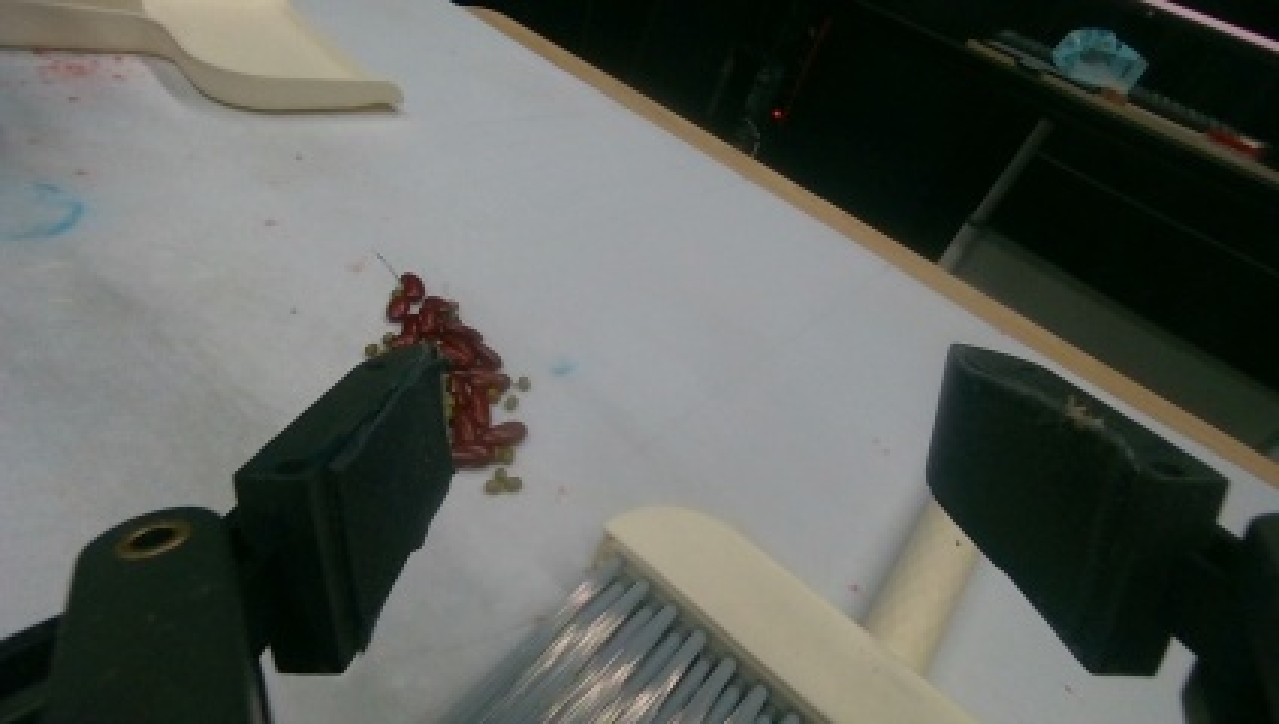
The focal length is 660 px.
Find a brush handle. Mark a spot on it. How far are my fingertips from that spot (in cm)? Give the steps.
Where the fingertips would meet: pixel (690, 400), depth ~ 11.2 cm
Brush handle: pixel (918, 598), depth ~ 21.7 cm
Forward = object depth - fingertip depth = 21.7 - 11.2 = 10.5 cm
Right of the fingertips ~ 8.4 cm
Down from the fingertips ~ 7.3 cm
Distance = sqrt(forward**2 + right**2 + down**2) = sqrt(10.5**2 + 8.4**2 + 7.3**2) = 15.3 cm
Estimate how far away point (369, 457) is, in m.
0.072
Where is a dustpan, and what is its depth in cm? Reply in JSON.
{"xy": [245, 49], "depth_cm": 38.9}
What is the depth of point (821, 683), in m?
0.162
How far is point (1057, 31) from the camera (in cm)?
132.8
